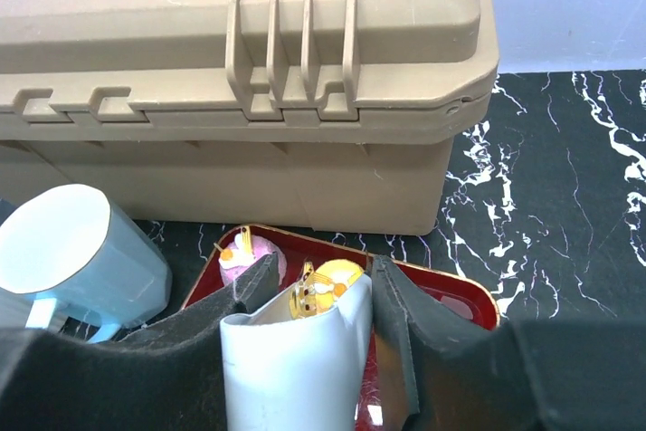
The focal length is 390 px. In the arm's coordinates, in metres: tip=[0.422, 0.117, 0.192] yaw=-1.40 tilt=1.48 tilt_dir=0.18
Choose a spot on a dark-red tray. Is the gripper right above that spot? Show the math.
Dark-red tray: pixel (460, 292)
Spot straight below the gripper: (366, 373)
Offset right in the picture ≈ 0.079 m
Offset up in the picture ≈ 0.055 m
Picture right, in the arm's axes = (cos(yaw), sin(yaw)) = (cos(-1.40), sin(-1.40)) = (0.170, -0.985)
Picture up, in the arm's axes = (-sin(yaw), cos(yaw)) = (0.985, 0.170)
Move = offset right × picture right + offset up × picture up = 0.079 × (0.170, -0.985) + 0.055 × (0.985, 0.170) = (0.068, -0.068) m
Goal = tip + move = (0.422, 0.117) + (0.068, -0.068) = (0.490, 0.049) m
Distance to move = √(0.068² + (-0.068)²) = 0.096 m
Lined up (within 0.02 m)? 0.096 ≥ 0.02, so no
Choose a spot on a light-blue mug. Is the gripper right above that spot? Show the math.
Light-blue mug: pixel (73, 256)
Spot straight below the gripper: (366, 373)
Offset right in the picture ≈ -0.173 m
Offset up in the picture ≈ 0.052 m
Picture right, in the arm's axes = (cos(yaw), sin(yaw)) = (cos(-1.40), sin(-1.40)) = (0.170, -0.985)
Picture up, in the arm's axes = (-sin(yaw), cos(yaw)) = (0.985, 0.170)
Move = offset right × picture right + offset up × picture up = -0.173 × (0.170, -0.985) + 0.052 × (0.985, 0.170) = (0.022, 0.179) m
Goal = tip + move = (0.422, 0.117) + (0.022, 0.179) = (0.444, 0.296) m
Distance to move = √(0.022² + 0.179²) = 0.180 m
Lined up (within 0.02 m)? 0.180 ≥ 0.02, so no
